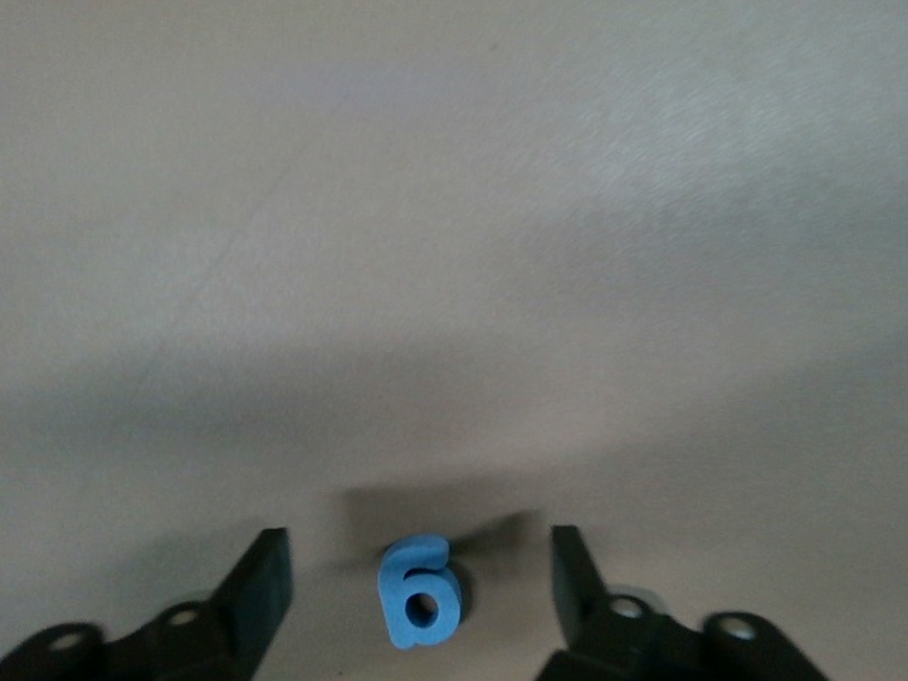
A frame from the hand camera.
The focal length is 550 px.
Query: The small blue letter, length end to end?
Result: 0.03 m
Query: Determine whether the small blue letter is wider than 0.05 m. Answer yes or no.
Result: no
